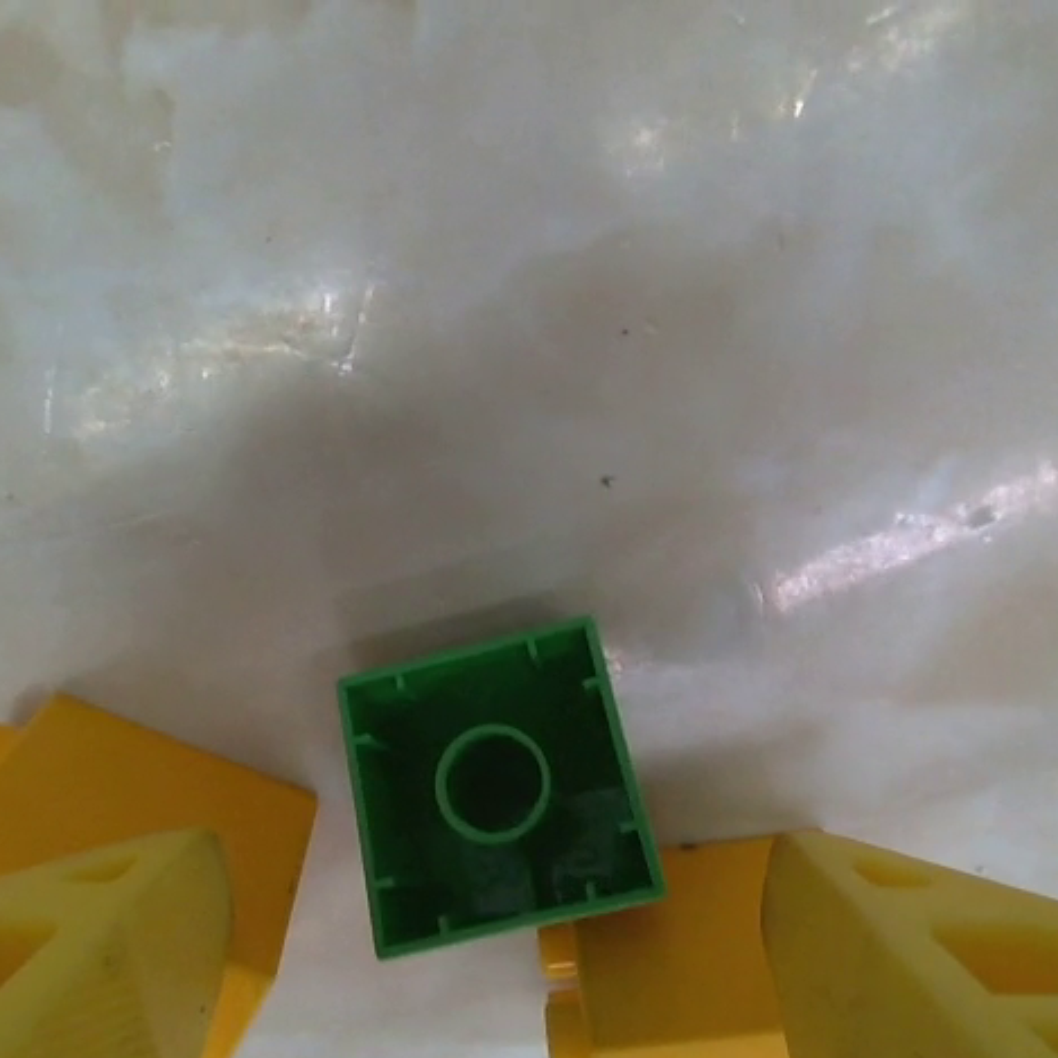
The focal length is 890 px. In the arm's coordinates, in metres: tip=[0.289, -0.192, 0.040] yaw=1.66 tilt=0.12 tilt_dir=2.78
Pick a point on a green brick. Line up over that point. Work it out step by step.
Green brick: pixel (497, 801)
Where the gripper would land: (486, 777)
Gap right in the picture ~ 0.001 m
Gap up in the picture ~ -0.003 m
Picture right, in the arm's axes = (cos(yaw), sin(yaw)) = (cos(1.66), sin(1.66)) = (-0.089, 0.996)
Picture up, in the arm's axes = (-sin(yaw), cos(yaw)) = (-0.996, -0.089)
Move = gap right * picture right + gap up * picture up = 0.001 * (-0.089, 0.996) + (-0.003) * (-0.996, -0.089) = (0.003, 0.001) m
Target = tip + move = (0.289, -0.192) + (0.003, 0.001) = (0.292, -0.191) m
Distance to move = sqrt(0.003**2 + 0.001**2) = 0.003 m
Already lined up (within 0.02 m)? 0.003 < 0.02, so yes
